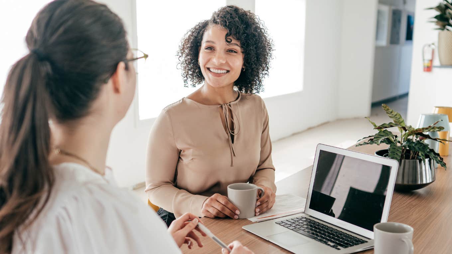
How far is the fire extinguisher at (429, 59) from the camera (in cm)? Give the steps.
Endpoints: (429, 43), (425, 72)
Real size ~ 37.2 cm
Size in pixels = sqrt((429 - 425)**2 + (72 - 43)**2) = 29 px
Focal length ~ 410 px
Distance from the camera = focal length * real size / size in pixels = 410 * 37.2 / 29 = 525.9 cm
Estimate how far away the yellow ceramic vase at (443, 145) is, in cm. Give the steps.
Endpoints: (444, 130), (444, 156)
Real size ~ 12.2 cm
Size in pixels = 156 - 130 = 26 px
Distance from the camera = focal length * real size / size in pixels = 410 * 12.2 / 26 = 192.4 cm
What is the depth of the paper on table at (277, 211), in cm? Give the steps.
Endpoints: (247, 218), (304, 206)
Real size ~ 19.0 cm
Size in pixels = sqrt((304 - 247)**2 + (218 - 206)**2) = 58 px
Distance from the camera = focal length * real size / size in pixels = 410 * 19.0 / 58 = 134.3 cm
